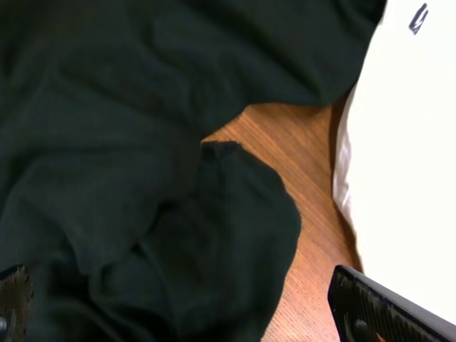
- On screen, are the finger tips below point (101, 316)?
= no
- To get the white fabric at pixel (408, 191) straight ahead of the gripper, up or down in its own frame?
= down
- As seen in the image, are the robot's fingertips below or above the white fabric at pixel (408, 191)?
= below
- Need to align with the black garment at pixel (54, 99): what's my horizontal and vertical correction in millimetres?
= 68 left / 35 up
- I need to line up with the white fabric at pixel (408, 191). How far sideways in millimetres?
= 186 right
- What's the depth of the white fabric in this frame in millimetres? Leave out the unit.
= 250
